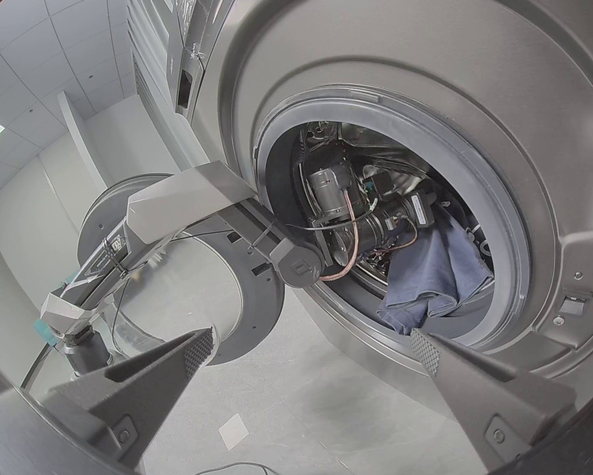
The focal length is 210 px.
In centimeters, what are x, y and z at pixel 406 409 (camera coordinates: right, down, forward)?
(24.7, 40.4, 38.1)

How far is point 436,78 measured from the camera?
72mm

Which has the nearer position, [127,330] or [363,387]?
[127,330]

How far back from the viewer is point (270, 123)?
0.603 ft

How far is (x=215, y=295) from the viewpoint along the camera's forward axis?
1.278 feet

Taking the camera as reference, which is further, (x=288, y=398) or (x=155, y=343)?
(x=288, y=398)

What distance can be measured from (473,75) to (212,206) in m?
0.235

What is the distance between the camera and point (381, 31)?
7.2cm

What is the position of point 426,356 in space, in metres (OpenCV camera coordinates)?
(0.059, 0.056, 0.082)

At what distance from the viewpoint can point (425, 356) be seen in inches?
3.26

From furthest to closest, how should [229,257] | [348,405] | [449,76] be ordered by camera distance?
[348,405]
[229,257]
[449,76]

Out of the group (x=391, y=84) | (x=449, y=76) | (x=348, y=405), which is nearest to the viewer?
(x=449, y=76)

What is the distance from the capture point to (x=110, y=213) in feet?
0.985

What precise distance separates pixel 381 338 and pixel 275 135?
340 mm

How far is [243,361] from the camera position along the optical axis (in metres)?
0.760

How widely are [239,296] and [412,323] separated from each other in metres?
0.305

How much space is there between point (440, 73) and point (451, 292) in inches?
9.82

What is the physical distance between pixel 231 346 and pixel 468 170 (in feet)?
1.710

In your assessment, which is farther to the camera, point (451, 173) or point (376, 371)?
point (376, 371)

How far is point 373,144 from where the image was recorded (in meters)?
0.427

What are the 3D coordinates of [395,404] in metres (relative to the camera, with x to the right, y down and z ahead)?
(0.228, 0.403, 0.405)

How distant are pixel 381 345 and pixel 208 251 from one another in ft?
1.125

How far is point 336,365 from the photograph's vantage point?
1.915 ft
